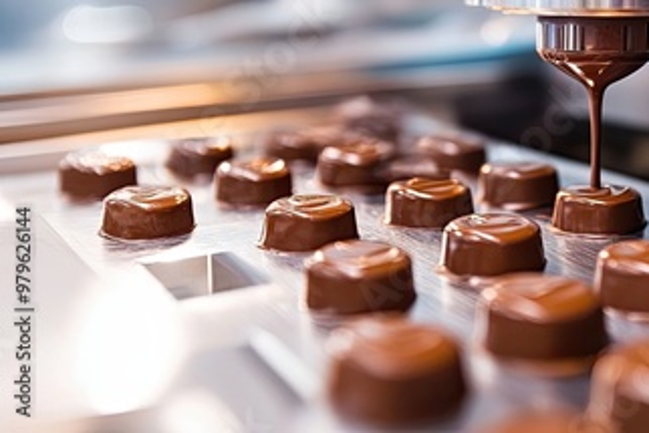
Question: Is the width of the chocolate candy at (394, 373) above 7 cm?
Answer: no

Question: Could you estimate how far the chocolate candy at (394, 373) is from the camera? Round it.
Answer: approximately 31 cm

